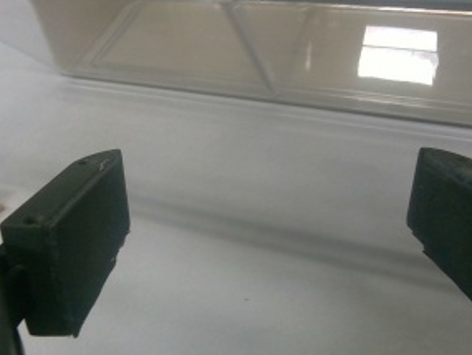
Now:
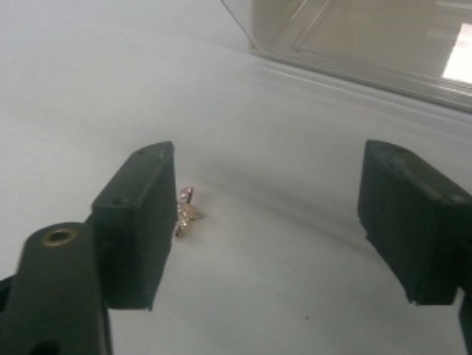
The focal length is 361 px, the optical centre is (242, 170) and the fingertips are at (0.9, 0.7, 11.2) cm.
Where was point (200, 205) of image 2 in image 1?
out of view
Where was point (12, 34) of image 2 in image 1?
out of view
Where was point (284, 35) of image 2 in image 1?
[86, 56]
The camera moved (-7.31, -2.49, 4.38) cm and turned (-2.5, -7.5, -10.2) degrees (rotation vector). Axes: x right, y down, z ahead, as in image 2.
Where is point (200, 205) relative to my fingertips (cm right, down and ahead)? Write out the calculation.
Match in image 1: out of view, so can't triangulate
Depth ≈ 13.5 cm
Right of the camera = (x - centre x) * depth / focal length = (200 - 242) * 13.5 / 361 = -1.6 cm
Down from the camera = (y - centre y) * depth / focal length = (205 - 170) * 13.5 / 361 = 1.3 cm
Offset = (right, down, depth) - fingertips = (-1.6, 1.3, 13.5) - (0.9, 0.7, 11.2) = (-2.5, 0.6, 2.3) cm
Would closing now pinch that exact spot? no
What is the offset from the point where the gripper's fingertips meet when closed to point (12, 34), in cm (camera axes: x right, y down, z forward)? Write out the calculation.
Match in image 1: out of view, so can't triangulate
Depth ≈ 22.4 cm
Right of the camera = (x - centre x) * depth / focal length = (12 - 242) * 22.4 / 361 = -14.3 cm
Down from the camera = (y - centre y) * depth / focal length = (34 - 170) * 22.4 / 361 = -8.4 cm
Offset = (right, down, depth) - fingertips = (-14.3, -8.4, 22.4) - (0.9, 0.7, 11.2) = (-15.2, -9.1, 11.2) cm
Would closing now pinch that exact spot? no
